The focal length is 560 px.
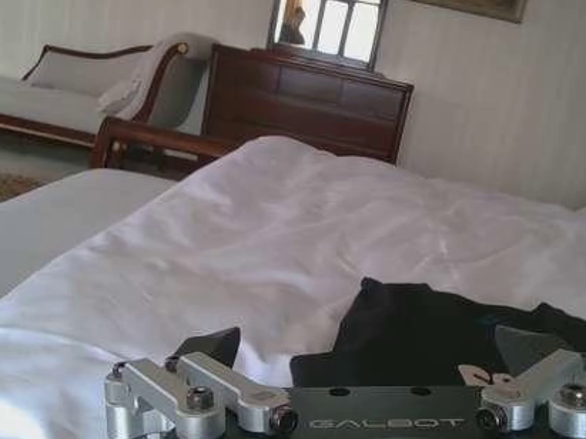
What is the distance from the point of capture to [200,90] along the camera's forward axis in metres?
3.437

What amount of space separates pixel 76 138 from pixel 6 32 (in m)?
1.207

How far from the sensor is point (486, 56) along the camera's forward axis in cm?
343.9

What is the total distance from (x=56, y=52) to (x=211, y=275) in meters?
3.488

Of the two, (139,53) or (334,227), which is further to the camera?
(139,53)

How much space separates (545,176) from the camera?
357.7 centimetres

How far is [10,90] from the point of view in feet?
10.692

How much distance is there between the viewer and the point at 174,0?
140.34 inches

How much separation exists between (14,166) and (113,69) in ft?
2.838

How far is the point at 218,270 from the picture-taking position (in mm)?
663

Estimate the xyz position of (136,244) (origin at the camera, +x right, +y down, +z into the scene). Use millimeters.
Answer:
(-184, 29, 680)

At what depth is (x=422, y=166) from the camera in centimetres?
366.5

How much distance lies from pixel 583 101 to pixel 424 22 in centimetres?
114.7

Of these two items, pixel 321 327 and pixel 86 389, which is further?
pixel 321 327

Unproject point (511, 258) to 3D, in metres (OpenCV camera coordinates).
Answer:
(0.389, 0.070, 0.973)

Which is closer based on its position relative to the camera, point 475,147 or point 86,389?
point 86,389

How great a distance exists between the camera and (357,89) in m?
3.142

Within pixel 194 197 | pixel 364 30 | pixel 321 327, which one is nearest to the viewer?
pixel 321 327

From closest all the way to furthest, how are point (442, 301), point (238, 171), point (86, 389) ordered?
point (86, 389)
point (442, 301)
point (238, 171)

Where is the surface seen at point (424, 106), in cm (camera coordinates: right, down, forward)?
(84.7, -73.2, 355.8)

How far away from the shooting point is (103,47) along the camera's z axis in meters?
3.685

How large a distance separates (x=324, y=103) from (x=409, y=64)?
2.389 ft

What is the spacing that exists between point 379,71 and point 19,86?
7.102 ft
